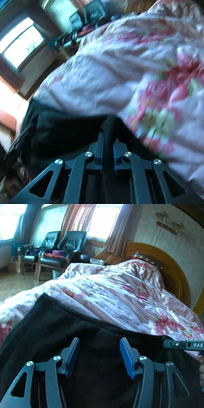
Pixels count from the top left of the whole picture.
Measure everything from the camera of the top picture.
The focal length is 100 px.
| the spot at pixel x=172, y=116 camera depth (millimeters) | 114 |
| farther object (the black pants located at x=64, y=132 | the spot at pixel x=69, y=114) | spot at pixel x=69, y=114 |
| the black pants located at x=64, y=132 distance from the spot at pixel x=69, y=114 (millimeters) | 44 |
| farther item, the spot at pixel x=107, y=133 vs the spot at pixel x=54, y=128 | spot at pixel x=54, y=128 |
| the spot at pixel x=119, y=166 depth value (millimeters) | 64 |
